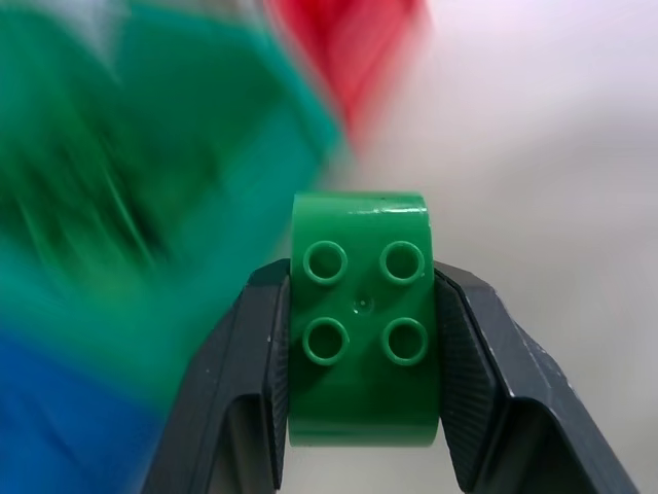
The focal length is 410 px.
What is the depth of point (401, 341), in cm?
7.9
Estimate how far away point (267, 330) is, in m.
0.066
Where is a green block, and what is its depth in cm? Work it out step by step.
Position in the image: (364, 342)
Edge pixels: (363, 193), (363, 445)
Size in the image = 445 − 193 = 252 px
Physical size ≈ 5.2 cm
Depth = focal length × physical size ÷ size in the image = 410 × 5.2 ÷ 252 = 8.5 cm
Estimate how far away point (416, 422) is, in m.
0.078
